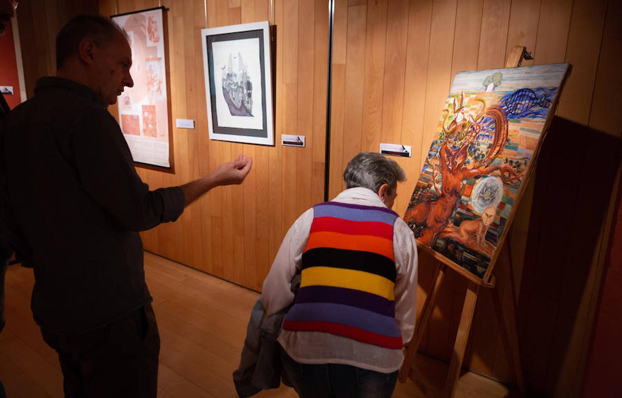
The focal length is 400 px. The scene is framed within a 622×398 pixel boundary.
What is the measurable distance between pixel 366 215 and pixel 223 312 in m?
2.00

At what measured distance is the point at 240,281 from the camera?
3.43 metres

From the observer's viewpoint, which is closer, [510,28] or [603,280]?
[603,280]

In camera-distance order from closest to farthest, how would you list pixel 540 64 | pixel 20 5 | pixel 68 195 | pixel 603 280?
pixel 603 280 < pixel 68 195 < pixel 540 64 < pixel 20 5

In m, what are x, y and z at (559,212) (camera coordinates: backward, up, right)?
(-1.99, -0.07, 1.23)

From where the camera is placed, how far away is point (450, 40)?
2158 mm

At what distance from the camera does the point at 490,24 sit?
203 centimetres

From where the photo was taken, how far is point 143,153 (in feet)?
12.8

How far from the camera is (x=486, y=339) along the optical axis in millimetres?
2299

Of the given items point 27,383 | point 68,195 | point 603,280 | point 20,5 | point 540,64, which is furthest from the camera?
point 20,5

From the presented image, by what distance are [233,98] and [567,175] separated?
224 cm

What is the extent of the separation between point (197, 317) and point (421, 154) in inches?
76.9

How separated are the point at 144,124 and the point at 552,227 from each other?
3.40m

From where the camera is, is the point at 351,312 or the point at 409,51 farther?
the point at 409,51

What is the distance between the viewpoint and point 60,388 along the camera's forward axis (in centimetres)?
219

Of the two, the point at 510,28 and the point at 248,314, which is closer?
the point at 510,28

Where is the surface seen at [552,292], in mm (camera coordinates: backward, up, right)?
(-2064, -480, 1238)

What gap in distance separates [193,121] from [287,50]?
1110 millimetres

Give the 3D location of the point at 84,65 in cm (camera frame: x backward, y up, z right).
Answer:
(-124, 41, -70)

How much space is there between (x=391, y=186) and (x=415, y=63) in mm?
1019

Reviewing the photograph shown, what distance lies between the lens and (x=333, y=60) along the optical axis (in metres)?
2.60

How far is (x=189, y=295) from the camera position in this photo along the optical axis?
3.28 m

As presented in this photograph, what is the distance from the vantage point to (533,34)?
6.31 feet
